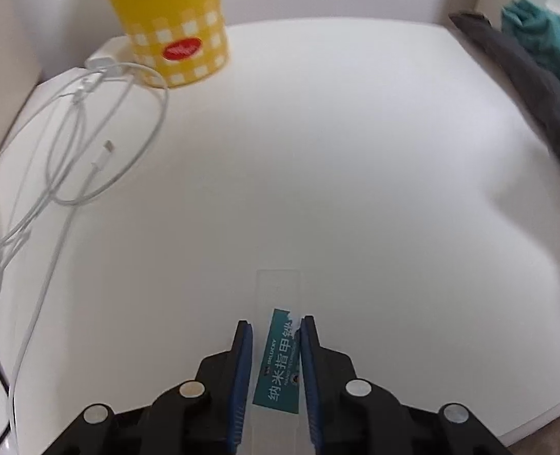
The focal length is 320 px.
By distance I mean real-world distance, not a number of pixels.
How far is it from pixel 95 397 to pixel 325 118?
0.213 meters

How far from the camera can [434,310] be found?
136 millimetres

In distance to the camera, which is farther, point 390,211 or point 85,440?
point 390,211

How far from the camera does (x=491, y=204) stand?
0.539 ft

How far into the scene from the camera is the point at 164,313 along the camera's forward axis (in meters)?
0.141

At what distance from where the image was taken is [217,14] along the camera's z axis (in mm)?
198

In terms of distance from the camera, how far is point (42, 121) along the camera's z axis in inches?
9.14

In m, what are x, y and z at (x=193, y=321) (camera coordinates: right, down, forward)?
(-0.040, 0.043, 0.139)

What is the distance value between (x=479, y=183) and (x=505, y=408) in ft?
0.443

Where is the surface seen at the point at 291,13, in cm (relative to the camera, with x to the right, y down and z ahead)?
(1.5, -28.2, 34.5)

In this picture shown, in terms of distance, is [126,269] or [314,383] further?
[126,269]

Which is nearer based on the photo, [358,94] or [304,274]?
[304,274]

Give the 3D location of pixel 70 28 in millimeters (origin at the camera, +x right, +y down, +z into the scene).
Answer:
(-268, -266, 279)

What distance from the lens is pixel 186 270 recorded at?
0.152 metres

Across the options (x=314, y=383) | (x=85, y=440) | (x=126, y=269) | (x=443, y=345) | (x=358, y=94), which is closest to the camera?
(x=85, y=440)

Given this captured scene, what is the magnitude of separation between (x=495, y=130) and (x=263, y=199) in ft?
0.623

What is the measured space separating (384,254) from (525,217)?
110 millimetres

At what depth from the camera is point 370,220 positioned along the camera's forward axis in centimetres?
16.1

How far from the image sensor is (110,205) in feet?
0.572

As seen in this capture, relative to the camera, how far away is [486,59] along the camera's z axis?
0.255 m

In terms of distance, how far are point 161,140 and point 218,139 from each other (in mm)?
41

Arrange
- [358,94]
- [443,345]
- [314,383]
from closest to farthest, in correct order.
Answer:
1. [314,383]
2. [443,345]
3. [358,94]

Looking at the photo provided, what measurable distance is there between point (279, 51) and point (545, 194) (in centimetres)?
24.3
